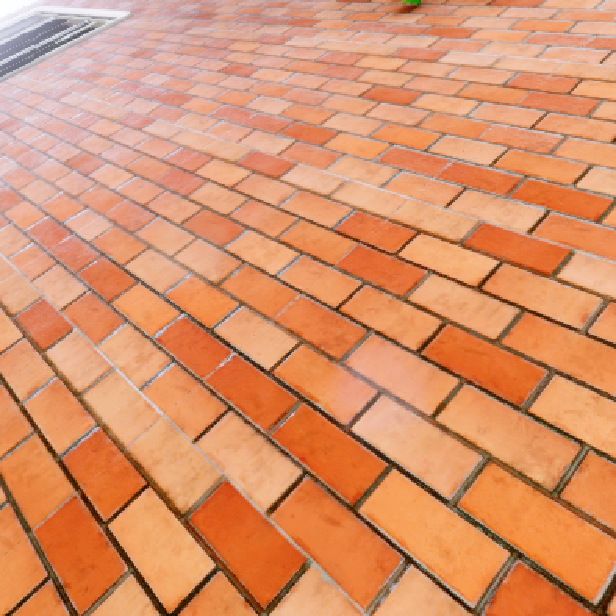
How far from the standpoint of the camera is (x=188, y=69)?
9.46 ft

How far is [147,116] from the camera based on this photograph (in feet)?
8.28

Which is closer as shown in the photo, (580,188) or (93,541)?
(93,541)

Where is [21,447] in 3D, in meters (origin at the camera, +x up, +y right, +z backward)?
(-0.35, -0.72, -1.21)

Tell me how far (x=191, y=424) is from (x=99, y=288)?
69cm

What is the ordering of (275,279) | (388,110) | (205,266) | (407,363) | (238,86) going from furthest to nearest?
(238,86), (388,110), (205,266), (275,279), (407,363)

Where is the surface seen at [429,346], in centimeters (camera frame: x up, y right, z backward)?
(-9, 28, -120)

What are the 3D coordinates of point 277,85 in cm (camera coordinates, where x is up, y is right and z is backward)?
(109, -16, -245)

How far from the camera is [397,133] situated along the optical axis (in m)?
1.91

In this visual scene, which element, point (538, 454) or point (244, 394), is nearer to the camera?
point (538, 454)

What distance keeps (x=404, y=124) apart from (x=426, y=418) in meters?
1.28

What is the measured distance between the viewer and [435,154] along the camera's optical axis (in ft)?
5.78

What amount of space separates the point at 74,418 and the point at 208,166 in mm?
1180

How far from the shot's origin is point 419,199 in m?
1.60

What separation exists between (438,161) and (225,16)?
8.35 feet

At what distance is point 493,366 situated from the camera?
1135mm

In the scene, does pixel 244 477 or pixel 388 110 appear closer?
pixel 244 477

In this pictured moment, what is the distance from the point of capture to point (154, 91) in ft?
9.04

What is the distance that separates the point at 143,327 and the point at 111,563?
2.15ft

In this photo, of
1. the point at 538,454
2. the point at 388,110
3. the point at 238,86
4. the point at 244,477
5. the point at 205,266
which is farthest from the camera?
the point at 238,86

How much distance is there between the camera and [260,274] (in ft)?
4.91

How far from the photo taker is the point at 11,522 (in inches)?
42.1

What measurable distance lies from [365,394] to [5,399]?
990 millimetres
